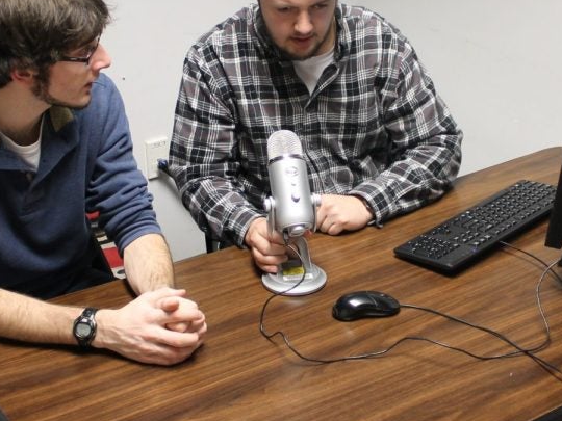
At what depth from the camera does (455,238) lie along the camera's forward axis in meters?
1.77

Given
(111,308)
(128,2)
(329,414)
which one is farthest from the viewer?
(128,2)

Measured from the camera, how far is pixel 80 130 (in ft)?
5.85

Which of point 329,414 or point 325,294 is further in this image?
point 325,294

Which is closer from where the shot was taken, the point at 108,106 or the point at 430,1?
the point at 108,106

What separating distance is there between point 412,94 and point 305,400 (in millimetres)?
935

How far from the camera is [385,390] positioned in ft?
4.47

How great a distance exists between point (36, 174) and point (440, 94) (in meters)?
1.73

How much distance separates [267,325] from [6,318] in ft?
1.45

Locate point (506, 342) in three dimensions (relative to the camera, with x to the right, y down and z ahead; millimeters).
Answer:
(375, 219, 1481)

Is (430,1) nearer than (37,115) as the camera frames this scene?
No

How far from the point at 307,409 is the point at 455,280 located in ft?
1.59

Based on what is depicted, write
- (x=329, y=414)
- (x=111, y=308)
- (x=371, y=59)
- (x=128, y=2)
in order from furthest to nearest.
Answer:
1. (x=128, y=2)
2. (x=371, y=59)
3. (x=111, y=308)
4. (x=329, y=414)

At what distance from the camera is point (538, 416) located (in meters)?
1.30

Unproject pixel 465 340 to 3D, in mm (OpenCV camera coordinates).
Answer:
(309, 216, 1488)

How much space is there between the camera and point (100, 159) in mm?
1840

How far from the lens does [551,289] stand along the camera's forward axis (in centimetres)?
165

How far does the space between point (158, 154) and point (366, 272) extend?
1497 mm

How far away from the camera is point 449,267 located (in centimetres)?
167

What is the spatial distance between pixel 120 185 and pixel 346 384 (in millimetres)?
719

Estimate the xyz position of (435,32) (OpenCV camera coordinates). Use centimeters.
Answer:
(54, -62, 300)

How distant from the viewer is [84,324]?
149 cm

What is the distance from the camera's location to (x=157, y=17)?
9.51ft
